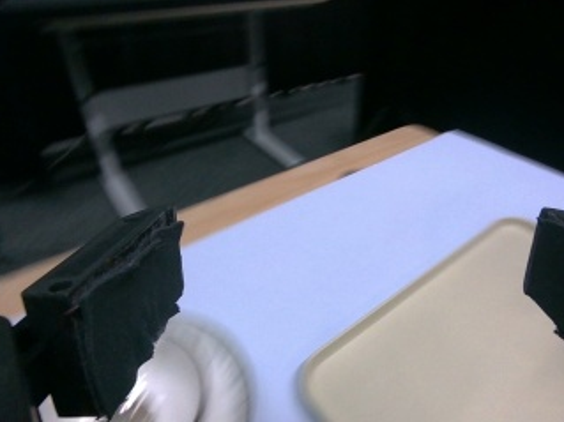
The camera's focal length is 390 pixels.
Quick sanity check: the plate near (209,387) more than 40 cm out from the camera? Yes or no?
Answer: No
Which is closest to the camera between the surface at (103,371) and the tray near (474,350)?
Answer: The surface at (103,371), I think.
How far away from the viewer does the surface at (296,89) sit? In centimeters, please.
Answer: Roughly 259.3 cm.
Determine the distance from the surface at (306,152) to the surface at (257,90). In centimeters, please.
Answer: Just about 38.2 cm.
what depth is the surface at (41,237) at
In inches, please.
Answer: About 59.4 in.
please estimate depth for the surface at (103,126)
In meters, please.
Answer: That's 1.639 m.
